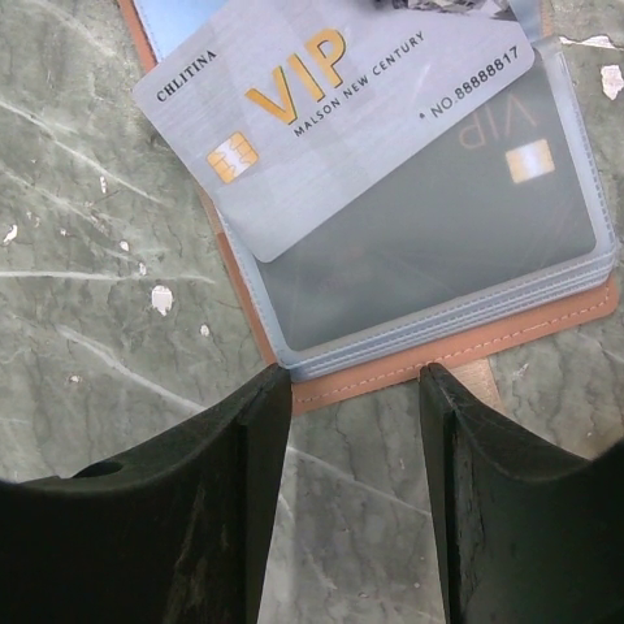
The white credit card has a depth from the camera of 4.9 inches.
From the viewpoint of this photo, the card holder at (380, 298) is 5.2 inches away.
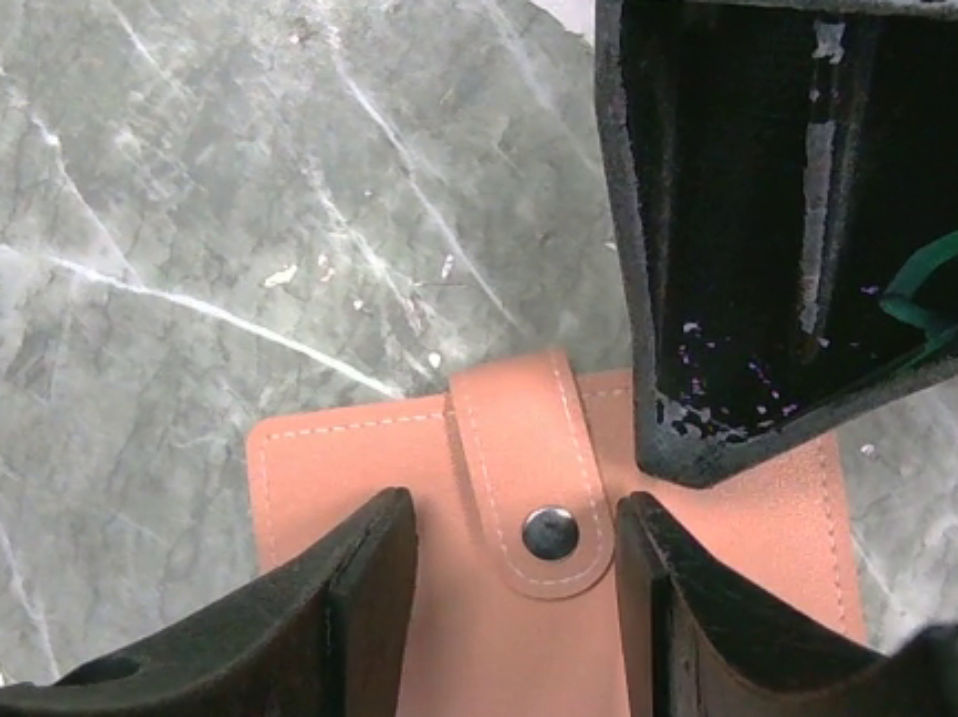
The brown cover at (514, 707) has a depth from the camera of 6.1 inches.
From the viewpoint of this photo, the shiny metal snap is 5.8 inches away.
